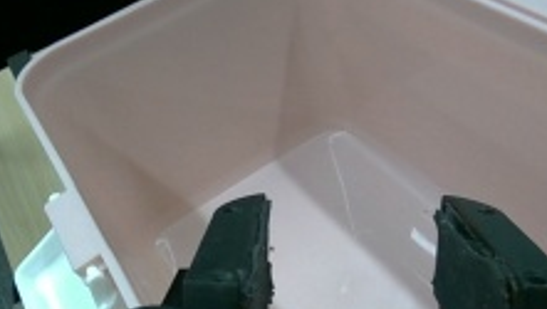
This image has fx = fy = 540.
Input: Tell me the distance from the camera to the spot at column 387, row 216. Report lengths in cm.
Output: 28.9 centimeters
Input: Please report the distance between the lens and the spot at column 268, row 196. Report lengths in cm.
Output: 32.1 centimeters
Input: Between the spot at column 498, row 102 and the spot at column 387, row 216, what's the distance (cm)?
Output: 9.9 centimeters
Input: The spot at column 159, row 283 is it farther from camera than the spot at column 525, row 300? (yes/no)
Output: Yes
Input: Compute the norm of the vector from the spot at column 525, row 300 to the spot at column 159, row 283. Report lengths in cm.
Output: 24.9 centimeters
Input: For the log: distance between the spot at column 268, row 196 and the spot at column 112, row 82 (cm)?
Output: 11.2 centimeters
Input: Less than 8 centimeters between the lens and the spot at column 498, row 102? (yes/no)
Output: No
